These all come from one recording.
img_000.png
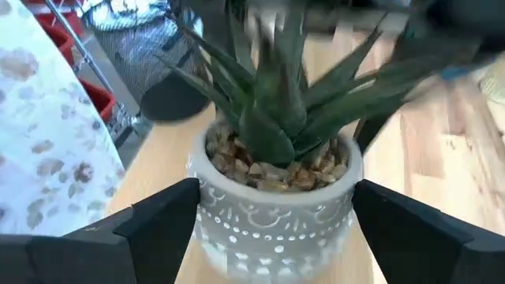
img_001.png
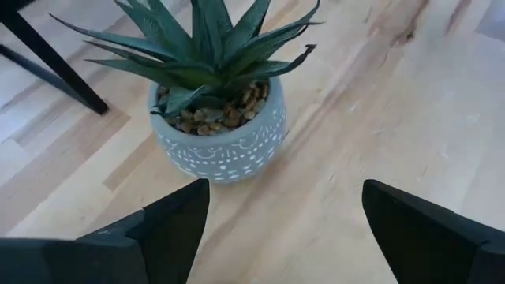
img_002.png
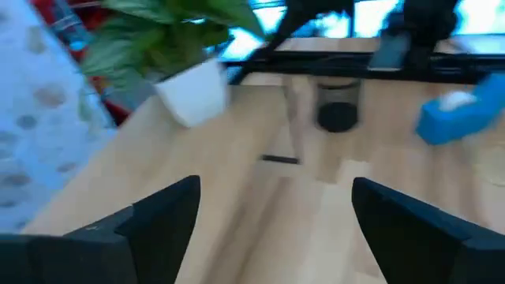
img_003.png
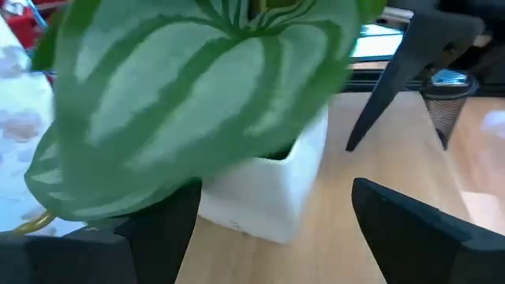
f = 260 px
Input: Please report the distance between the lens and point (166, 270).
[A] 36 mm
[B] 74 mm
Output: B
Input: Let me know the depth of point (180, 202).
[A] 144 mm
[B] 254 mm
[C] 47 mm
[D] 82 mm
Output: D
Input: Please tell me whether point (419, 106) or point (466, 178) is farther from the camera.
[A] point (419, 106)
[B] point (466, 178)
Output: B
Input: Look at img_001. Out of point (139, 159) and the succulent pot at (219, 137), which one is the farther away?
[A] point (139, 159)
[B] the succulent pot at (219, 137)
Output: A
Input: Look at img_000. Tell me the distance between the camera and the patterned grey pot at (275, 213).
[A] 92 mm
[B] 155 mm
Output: A
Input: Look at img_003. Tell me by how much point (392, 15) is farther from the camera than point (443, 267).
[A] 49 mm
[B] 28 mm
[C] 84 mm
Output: C
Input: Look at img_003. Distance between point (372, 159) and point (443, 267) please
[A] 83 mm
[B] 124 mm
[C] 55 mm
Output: B
